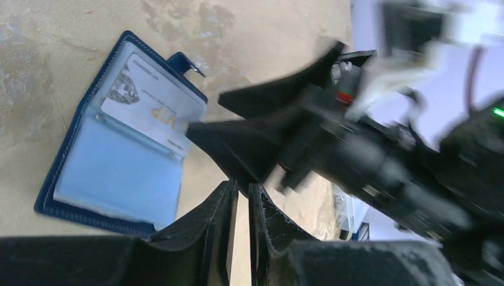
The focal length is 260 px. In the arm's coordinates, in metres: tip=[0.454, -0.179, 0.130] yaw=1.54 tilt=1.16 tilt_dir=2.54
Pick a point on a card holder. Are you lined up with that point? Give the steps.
Card holder: pixel (112, 166)
Where the gripper would land, going straight down: (148, 176)
Gap right in the picture ~ -0.029 m
Gap up in the picture ~ 0.009 m
Picture right, in the arm's axes = (cos(yaw), sin(yaw)) = (cos(1.54), sin(1.54)) = (0.031, 1.000)
Picture up, in the arm's axes = (-sin(yaw), cos(yaw)) = (-1.000, 0.031)
Move = gap right * picture right + gap up * picture up = -0.029 * (0.031, 1.000) + 0.009 * (-1.000, 0.031) = (-0.010, -0.029) m
Goal = tip + move = (0.454, -0.179) + (-0.010, -0.029) = (0.444, -0.208) m
Distance to move = sqrt((-0.010)**2 + (-0.029)**2) = 0.031 m
Lined up (within 0.02 m)? 0.031 >= 0.02, so no
